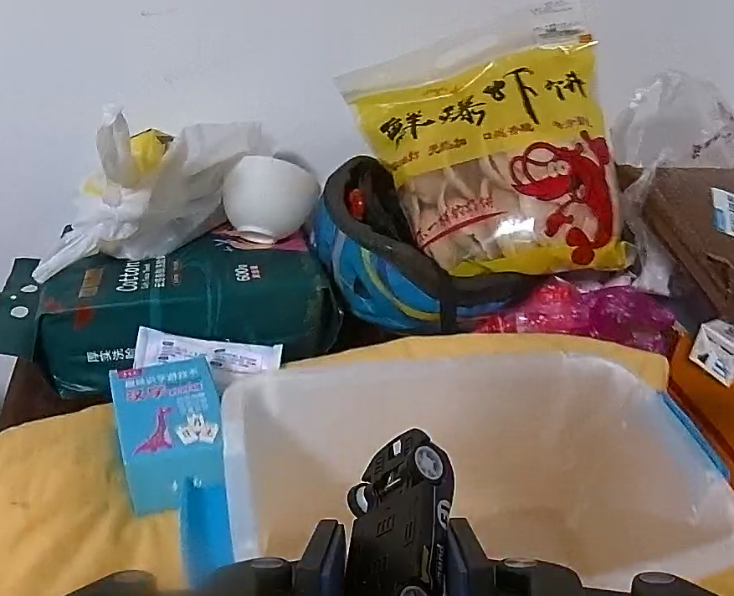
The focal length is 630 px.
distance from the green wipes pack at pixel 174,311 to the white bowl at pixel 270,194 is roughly 6 in
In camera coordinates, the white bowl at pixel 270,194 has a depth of 23 in.
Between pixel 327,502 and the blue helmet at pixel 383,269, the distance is 9 in.
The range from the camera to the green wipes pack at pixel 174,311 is 21 in.
